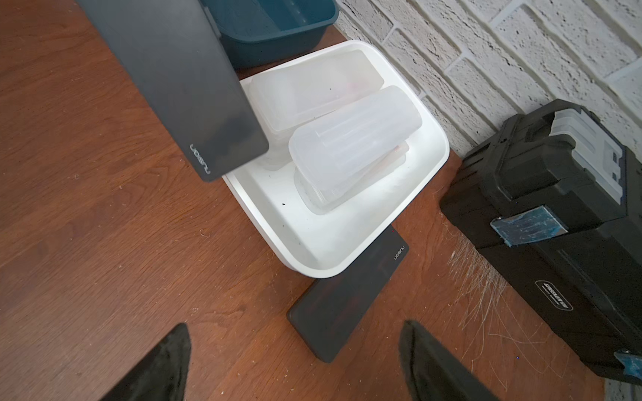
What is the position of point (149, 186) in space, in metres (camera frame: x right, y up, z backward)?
(-0.210, 0.016, -0.288)

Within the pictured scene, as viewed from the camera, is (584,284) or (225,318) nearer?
(225,318)

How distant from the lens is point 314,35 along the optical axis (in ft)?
1.381

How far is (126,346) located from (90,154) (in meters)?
0.206

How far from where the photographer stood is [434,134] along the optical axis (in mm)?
436

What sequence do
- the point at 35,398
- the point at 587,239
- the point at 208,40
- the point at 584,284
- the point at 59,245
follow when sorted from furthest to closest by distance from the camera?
the point at 584,284
the point at 587,239
the point at 59,245
the point at 35,398
the point at 208,40

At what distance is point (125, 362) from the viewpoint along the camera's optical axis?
229 millimetres

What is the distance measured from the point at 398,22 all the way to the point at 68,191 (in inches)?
23.21

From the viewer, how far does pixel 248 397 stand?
0.264m

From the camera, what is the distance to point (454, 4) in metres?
0.438

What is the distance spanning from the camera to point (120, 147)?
11.30 inches

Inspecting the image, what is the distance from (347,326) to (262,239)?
0.476ft

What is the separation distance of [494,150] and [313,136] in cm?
31.7

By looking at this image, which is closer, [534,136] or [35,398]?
[35,398]

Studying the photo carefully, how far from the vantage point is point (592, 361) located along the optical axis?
18.89 inches

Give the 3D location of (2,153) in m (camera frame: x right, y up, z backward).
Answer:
(-0.343, 0.047, -0.235)

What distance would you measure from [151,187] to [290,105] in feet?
0.640

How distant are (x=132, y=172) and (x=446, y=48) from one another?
552 mm

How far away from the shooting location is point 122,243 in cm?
25.8

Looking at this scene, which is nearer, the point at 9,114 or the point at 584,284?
the point at 9,114

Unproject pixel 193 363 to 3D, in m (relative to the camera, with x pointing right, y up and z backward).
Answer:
(-0.133, -0.158, -0.252)

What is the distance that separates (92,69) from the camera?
30.2cm

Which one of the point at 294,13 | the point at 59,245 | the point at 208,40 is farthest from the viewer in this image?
the point at 294,13
